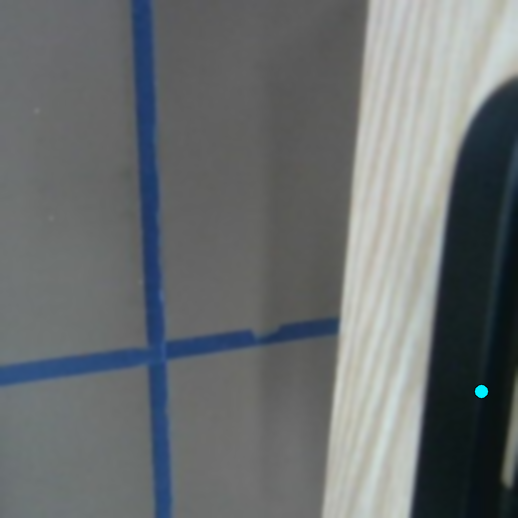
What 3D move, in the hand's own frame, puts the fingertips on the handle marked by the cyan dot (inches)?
right by 1.6, up by 1.2 and back by 1.4
